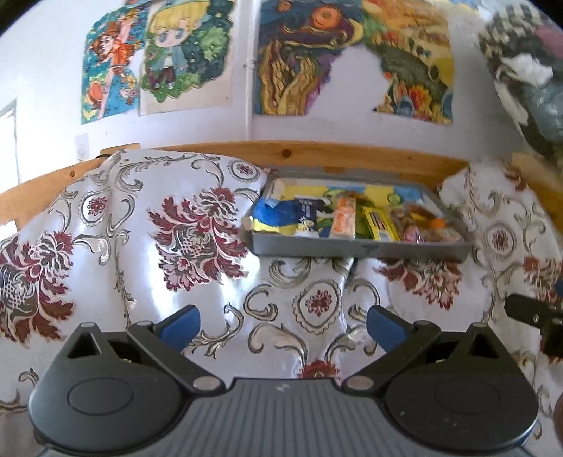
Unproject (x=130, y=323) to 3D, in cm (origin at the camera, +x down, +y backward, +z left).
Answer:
(8.5, -23.5, 16.4)

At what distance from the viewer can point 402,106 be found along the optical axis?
539mm

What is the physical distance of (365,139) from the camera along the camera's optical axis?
0.581m

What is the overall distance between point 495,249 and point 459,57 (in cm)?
54.7

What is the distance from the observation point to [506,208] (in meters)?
0.338

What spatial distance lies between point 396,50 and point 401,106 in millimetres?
156

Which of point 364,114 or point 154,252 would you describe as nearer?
point 154,252

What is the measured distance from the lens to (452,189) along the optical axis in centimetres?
44.9

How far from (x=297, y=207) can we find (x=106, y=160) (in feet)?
1.277

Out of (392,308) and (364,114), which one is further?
(364,114)

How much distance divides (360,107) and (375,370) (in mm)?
628

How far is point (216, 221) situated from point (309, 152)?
279 mm

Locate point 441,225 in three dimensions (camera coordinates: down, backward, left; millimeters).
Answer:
(-32, -383, -266)

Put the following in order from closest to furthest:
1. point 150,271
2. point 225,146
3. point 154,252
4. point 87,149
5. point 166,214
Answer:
point 150,271
point 154,252
point 166,214
point 225,146
point 87,149

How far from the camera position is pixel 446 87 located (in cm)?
49.9

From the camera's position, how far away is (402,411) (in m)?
0.045

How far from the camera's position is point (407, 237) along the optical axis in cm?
36.3

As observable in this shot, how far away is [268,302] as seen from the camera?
12.90 inches

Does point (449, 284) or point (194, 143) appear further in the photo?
point (194, 143)

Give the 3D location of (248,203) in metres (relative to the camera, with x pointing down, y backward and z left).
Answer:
(-0.067, -0.425, 0.058)

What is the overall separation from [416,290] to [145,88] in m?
0.751

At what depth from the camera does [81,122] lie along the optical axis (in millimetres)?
557

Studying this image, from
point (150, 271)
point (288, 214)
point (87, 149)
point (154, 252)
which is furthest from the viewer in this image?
point (87, 149)
